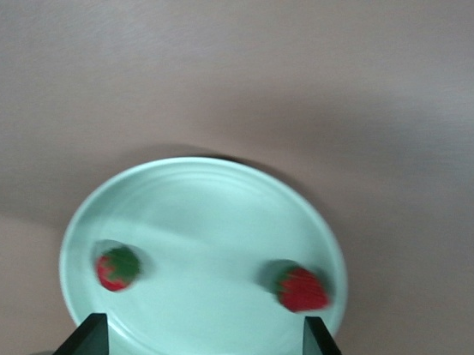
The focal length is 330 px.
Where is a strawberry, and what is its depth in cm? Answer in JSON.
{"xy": [299, 291], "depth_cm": 22.8}
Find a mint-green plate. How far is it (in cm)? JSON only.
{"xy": [196, 329], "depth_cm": 27.1}
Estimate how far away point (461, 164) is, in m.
0.22
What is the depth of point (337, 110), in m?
0.21
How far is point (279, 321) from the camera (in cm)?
26.1
